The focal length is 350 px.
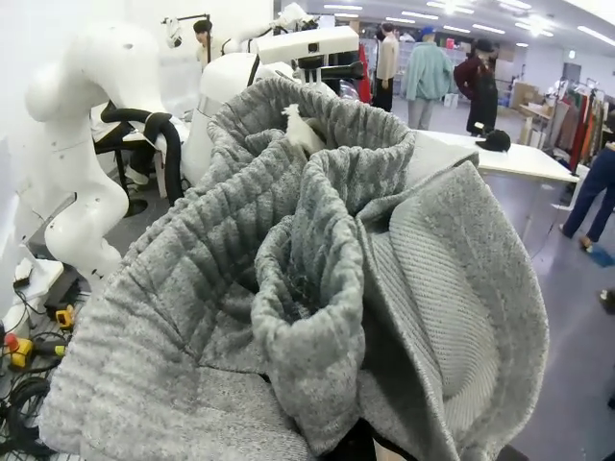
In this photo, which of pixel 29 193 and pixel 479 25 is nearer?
pixel 29 193

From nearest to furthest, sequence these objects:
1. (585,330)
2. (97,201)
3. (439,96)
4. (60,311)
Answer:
(97,201), (60,311), (585,330), (439,96)

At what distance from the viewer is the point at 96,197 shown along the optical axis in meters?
0.680

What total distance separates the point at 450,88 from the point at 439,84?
0.198 m

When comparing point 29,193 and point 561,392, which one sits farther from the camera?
point 29,193

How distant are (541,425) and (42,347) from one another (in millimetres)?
2026

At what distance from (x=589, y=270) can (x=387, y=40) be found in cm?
379.9

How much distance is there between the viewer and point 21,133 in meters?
2.067

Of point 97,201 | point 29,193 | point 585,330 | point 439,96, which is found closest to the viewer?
point 97,201

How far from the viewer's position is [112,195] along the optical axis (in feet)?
2.332

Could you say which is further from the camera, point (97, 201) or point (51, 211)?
point (51, 211)

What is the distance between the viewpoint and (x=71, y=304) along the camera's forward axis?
2.859 feet

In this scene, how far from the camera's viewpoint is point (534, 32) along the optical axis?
428.0 centimetres

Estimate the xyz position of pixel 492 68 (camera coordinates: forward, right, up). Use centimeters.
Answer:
(321.6, 208.1, 193.5)

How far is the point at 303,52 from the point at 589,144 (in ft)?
17.452

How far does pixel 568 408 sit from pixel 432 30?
11.879 feet

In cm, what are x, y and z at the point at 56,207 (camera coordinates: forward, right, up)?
(270.8, -241.0, 30.5)

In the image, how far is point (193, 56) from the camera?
219.6cm

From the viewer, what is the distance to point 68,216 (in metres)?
0.617

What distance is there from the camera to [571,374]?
146.8 centimetres

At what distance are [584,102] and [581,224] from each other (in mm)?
1913

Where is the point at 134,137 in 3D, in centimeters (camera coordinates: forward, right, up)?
(211.6, -119.6, 70.1)

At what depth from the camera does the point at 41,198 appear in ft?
7.977
